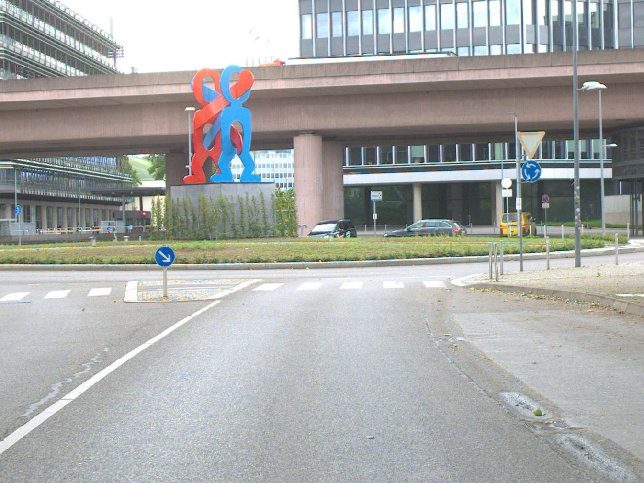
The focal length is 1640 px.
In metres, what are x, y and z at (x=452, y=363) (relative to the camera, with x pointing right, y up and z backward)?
(1.47, -1.37, -18.45)

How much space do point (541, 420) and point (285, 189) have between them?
187 ft

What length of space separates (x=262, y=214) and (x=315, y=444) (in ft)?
187

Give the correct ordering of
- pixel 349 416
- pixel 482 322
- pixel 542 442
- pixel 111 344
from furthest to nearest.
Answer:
pixel 482 322, pixel 111 344, pixel 349 416, pixel 542 442

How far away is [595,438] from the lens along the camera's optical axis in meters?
12.1

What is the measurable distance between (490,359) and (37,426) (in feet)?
25.3

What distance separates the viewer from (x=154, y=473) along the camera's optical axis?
10128 mm

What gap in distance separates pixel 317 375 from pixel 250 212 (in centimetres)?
5146

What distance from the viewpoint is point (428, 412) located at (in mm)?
13564

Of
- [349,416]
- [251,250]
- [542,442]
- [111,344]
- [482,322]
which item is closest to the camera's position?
[542,442]

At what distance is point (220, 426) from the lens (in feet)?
41.2

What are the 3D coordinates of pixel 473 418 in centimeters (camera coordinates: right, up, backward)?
(122, -142, -1324)

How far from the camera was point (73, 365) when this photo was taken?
1784 centimetres

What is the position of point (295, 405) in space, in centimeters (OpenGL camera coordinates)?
(-23, -141, -1416)

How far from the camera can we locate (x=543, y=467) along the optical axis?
1058 cm

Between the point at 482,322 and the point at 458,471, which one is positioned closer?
the point at 458,471

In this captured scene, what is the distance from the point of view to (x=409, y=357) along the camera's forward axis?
1926 cm

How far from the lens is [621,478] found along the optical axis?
10.3 m

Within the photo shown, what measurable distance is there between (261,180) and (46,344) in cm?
4732

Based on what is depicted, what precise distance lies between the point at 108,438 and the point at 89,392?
331cm

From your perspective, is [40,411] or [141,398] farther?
[141,398]

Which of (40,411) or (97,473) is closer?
(97,473)

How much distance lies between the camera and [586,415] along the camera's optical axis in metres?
13.2
